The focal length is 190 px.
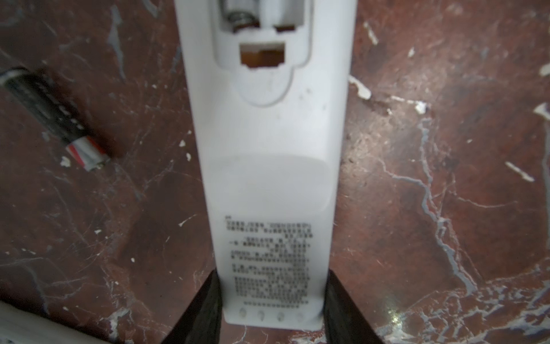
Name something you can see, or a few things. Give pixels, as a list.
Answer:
- white remote control (268,149)

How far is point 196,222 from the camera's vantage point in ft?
0.35

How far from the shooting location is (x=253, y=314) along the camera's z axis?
8.7 centimetres

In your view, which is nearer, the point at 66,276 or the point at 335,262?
the point at 335,262

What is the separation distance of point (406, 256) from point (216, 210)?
0.10m

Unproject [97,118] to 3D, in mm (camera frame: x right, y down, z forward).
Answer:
(-78, -22, 86)

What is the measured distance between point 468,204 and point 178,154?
13.4 cm

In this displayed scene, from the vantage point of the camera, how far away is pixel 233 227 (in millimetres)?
71

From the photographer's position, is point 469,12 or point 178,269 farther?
point 178,269

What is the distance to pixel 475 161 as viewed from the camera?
0.08 metres

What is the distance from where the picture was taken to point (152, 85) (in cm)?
7.8

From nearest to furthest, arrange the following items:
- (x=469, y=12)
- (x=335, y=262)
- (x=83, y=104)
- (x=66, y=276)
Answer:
(x=469, y=12), (x=83, y=104), (x=335, y=262), (x=66, y=276)

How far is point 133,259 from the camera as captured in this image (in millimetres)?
123

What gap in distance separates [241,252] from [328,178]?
4.3 centimetres

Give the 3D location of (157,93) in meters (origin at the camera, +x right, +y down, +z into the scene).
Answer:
(-0.047, -0.030, 0.079)

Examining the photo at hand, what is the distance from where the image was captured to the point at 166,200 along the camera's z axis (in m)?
0.10

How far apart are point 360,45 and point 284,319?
10.8cm

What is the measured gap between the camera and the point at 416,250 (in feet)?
0.33
